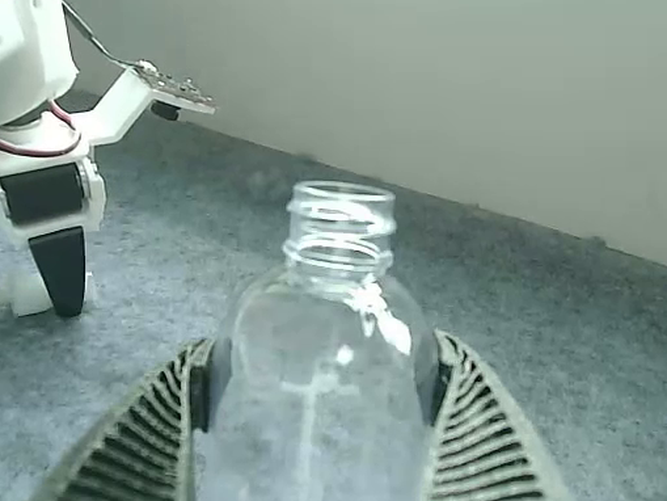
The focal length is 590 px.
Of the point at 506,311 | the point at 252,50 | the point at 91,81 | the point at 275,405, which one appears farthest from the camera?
the point at 91,81

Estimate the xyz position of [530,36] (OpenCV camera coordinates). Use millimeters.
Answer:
(138, -150, 413)

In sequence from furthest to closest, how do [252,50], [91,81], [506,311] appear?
[91,81]
[252,50]
[506,311]

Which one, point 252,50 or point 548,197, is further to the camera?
point 252,50

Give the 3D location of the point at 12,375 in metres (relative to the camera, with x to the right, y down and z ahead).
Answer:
(-0.151, 0.059, 0.280)

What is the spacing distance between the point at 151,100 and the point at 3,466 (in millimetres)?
174

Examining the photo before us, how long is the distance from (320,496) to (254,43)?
46.5 centimetres

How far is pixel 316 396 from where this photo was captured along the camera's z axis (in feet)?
0.355

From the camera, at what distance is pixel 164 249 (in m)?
0.383

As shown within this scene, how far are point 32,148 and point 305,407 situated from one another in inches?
7.99

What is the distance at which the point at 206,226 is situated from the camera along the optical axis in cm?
41.5

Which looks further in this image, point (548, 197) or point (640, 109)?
point (548, 197)

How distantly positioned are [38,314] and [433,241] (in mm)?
259

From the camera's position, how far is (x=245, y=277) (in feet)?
1.209

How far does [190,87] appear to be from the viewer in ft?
0.983

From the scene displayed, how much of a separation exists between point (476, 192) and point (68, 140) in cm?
32.2

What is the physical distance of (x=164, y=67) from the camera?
0.565 m

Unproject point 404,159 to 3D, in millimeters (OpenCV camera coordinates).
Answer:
(60, -77, 497)

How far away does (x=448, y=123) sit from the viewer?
1.534ft

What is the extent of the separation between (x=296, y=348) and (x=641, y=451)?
0.801 feet

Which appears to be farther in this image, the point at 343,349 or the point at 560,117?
the point at 560,117

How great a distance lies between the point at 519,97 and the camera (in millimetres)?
435

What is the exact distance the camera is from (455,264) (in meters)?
0.408
